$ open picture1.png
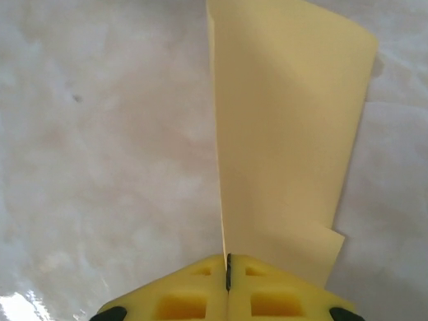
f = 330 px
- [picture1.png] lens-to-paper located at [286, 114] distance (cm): 14.2
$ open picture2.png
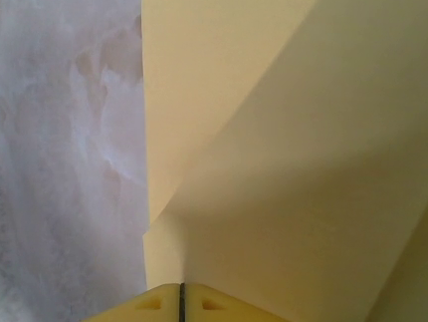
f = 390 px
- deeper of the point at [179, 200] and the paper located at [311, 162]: point at [179, 200]
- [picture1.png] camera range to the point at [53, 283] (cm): 12.4
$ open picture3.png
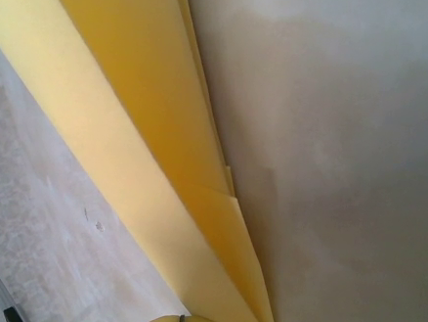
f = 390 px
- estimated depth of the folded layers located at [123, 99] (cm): 6.3
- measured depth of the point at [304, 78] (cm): 5.4
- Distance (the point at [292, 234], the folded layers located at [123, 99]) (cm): 3.5
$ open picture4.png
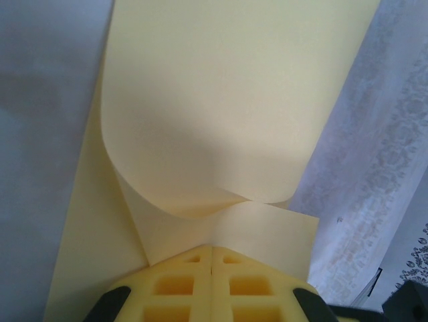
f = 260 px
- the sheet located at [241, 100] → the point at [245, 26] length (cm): 2.0
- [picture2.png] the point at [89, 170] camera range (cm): 13.0
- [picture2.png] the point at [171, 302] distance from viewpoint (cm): 7.9
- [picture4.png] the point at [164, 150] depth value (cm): 6.6
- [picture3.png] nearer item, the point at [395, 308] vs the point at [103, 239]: point at [395, 308]
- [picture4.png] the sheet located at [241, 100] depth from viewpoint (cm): 7.8
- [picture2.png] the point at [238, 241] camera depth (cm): 8.4
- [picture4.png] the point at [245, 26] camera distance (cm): 7.0
